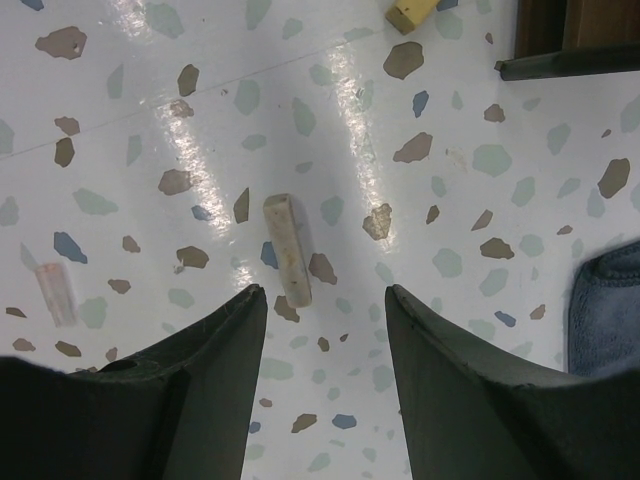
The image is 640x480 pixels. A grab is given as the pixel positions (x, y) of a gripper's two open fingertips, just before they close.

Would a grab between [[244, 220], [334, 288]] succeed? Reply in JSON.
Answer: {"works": false, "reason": "slips"}

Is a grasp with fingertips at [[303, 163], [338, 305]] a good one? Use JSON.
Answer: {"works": false, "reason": "slips"}

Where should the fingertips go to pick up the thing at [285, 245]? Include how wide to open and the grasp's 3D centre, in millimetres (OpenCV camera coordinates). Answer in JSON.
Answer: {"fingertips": [[255, 254], [322, 239]], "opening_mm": 35, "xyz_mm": [-20, 0, 200]}

